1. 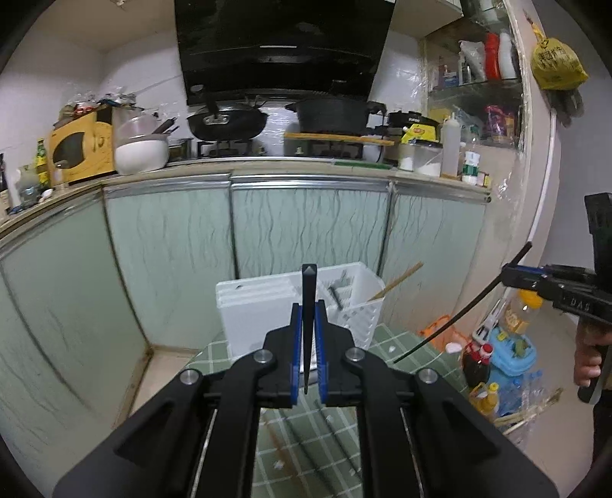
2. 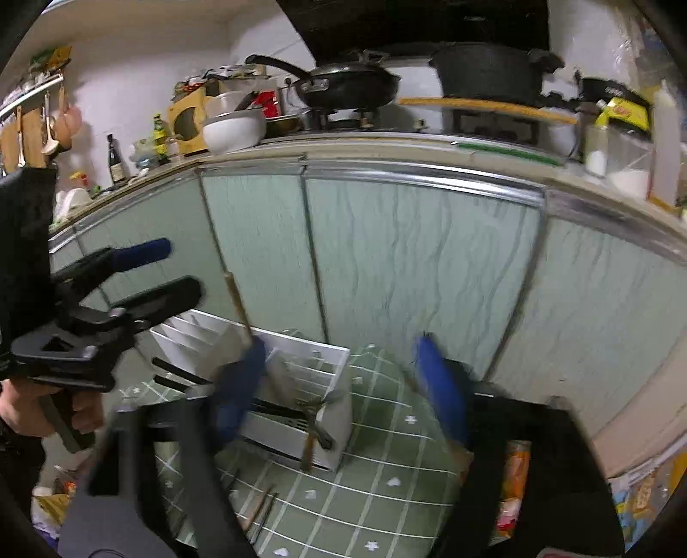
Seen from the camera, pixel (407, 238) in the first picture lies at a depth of 68.7 cm.
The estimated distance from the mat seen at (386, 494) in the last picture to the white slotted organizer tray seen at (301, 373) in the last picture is 20.0 cm.
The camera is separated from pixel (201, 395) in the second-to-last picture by 6.2 cm.
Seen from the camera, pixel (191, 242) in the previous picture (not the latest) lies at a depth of 63.6 cm.
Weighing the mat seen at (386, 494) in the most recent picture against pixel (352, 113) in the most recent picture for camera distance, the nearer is the mat seen at (386, 494) in the most recent picture.
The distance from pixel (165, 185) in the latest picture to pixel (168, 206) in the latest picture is 6.6 cm.
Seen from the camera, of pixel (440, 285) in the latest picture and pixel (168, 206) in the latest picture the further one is pixel (168, 206) in the latest picture.
